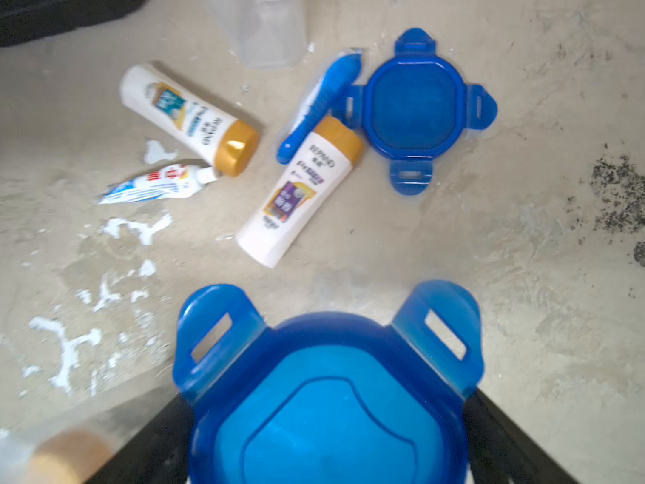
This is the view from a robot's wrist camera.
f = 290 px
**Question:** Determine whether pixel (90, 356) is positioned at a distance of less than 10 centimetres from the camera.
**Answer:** No.

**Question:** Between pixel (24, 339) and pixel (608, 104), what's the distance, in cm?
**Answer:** Approximately 53.2 centimetres.

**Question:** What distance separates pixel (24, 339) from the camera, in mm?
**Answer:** Approximately 264 millimetres.

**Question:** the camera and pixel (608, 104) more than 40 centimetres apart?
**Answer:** No.

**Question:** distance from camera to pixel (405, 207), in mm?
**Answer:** Approximately 235 millimetres.

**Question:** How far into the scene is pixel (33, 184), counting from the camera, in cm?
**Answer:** Approximately 27.4 centimetres.

